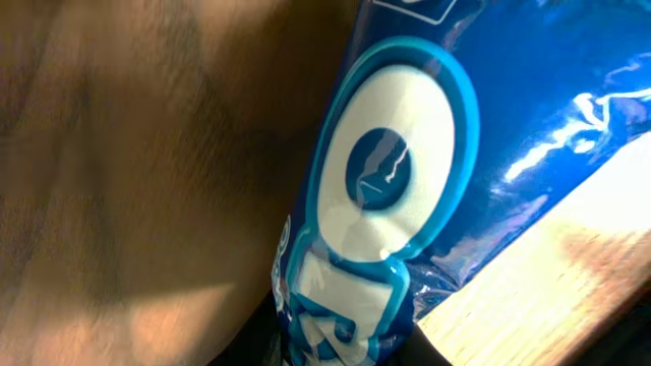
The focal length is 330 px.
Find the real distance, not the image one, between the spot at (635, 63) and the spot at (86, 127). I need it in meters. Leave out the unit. 0.108
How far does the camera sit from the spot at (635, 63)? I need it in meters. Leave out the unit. 0.045
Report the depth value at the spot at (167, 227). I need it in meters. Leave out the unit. 0.095
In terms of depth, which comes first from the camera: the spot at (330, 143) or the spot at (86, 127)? spot at (330, 143)
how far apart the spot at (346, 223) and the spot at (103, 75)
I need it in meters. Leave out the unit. 0.067
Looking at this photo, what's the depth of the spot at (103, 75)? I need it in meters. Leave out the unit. 0.077
